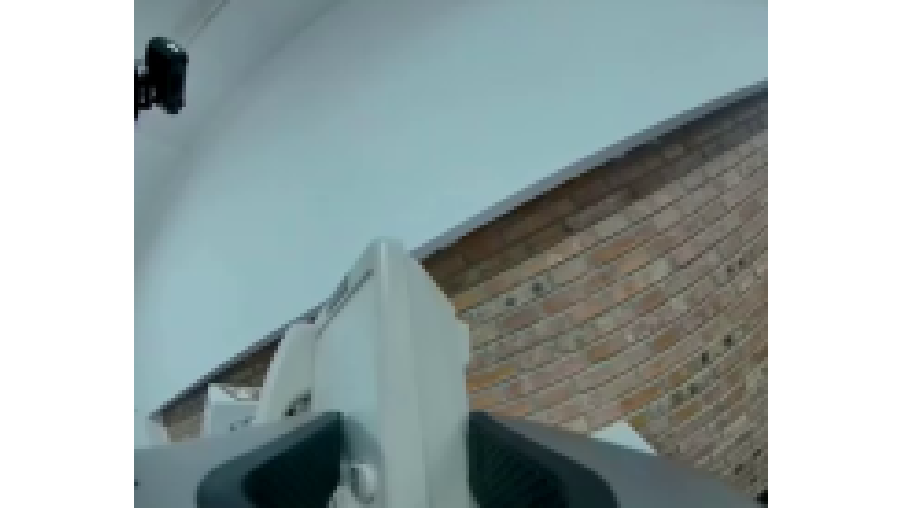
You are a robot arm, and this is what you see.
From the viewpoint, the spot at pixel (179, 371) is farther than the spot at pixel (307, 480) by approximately 76.7 centimeters.
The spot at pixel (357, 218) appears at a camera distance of 72.5 centimeters.
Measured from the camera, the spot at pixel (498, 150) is 68.0 centimeters away.
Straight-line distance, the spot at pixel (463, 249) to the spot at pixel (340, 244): 37.8 centimeters.
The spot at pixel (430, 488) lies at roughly 6.0 centimeters from the camera.
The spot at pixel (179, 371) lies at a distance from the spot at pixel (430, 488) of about 177.0 centimeters.
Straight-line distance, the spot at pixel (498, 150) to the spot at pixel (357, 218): 44.4 centimeters.
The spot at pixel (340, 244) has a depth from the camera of 72.0 centimeters.
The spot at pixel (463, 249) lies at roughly 78.9 centimeters from the camera.
